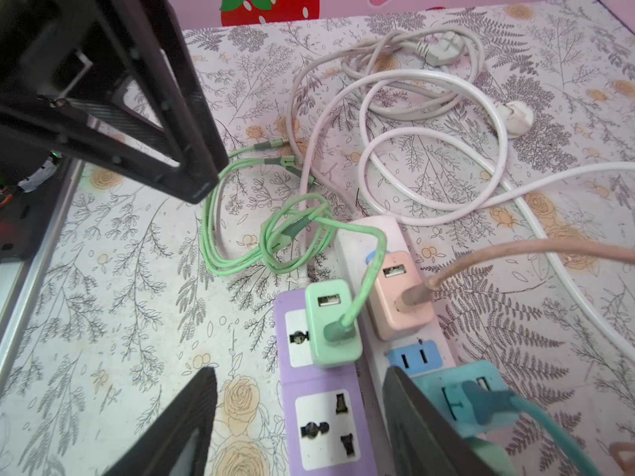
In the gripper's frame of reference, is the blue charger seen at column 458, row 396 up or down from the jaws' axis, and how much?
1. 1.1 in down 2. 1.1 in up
1
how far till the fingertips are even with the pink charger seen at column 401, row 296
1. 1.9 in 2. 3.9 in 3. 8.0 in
1
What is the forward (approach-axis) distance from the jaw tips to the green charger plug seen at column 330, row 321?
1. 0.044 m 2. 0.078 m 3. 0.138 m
1
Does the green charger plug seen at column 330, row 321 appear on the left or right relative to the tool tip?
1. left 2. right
2
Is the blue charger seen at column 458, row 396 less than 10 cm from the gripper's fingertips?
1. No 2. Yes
2
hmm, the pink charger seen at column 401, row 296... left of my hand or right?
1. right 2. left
1
